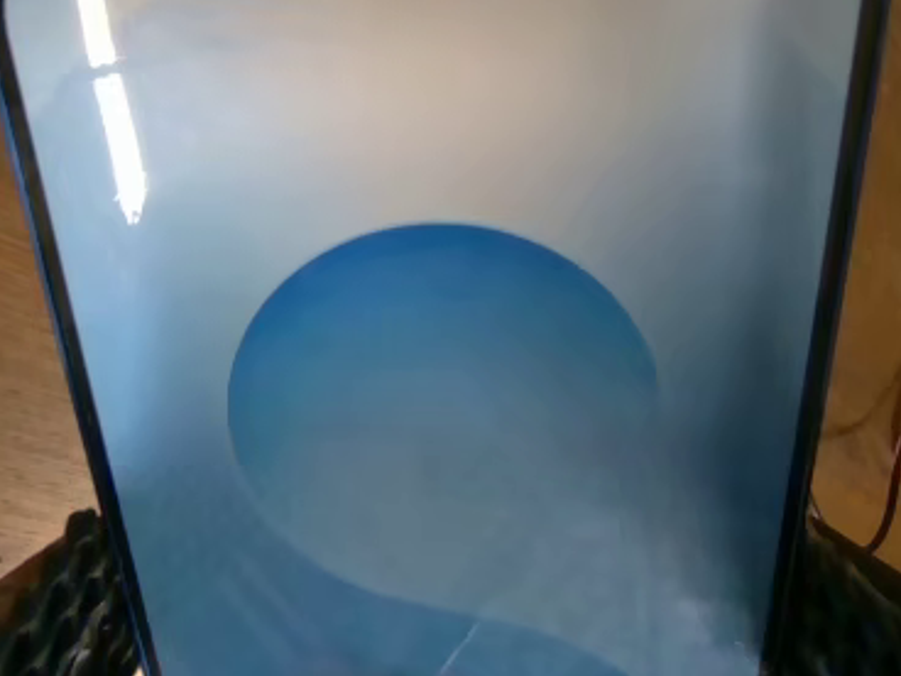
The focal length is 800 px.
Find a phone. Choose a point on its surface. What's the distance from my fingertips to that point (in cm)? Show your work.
Where the fingertips would meet: pixel (453, 563), depth ≈ 9.5 cm
Phone: pixel (441, 128), depth ≈ 6.9 cm
Forward = object depth - fingertip depth = 6.9 - 9.5 = -2.6 cm
Right of the fingertips ≈ -0.1 cm
Down from the fingertips ≈ -4.7 cm
Straight-line distance = √(forward² + right² + down²) = √((-2.6)² + (-0.1)² + (-4.7)²) = 5.4 cm
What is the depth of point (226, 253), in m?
0.073
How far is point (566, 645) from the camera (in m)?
0.089
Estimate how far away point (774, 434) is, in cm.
7.9
